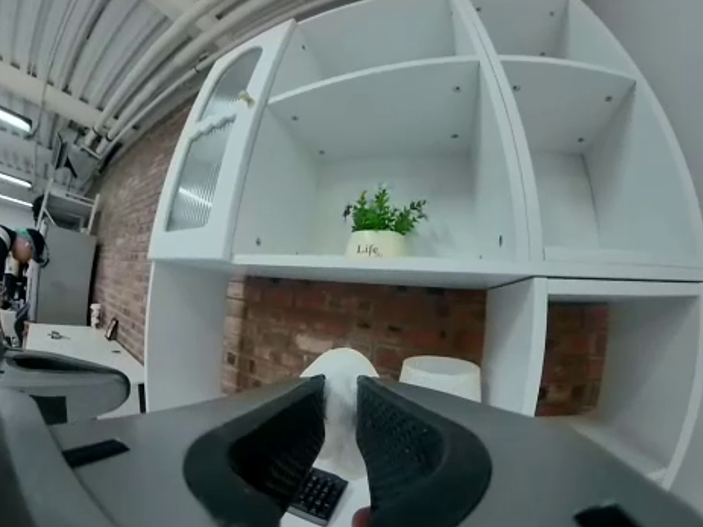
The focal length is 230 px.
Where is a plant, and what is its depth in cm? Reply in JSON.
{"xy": [369, 216], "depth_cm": 42.2}
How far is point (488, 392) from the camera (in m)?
0.304
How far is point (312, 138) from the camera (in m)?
0.490
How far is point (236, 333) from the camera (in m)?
0.718
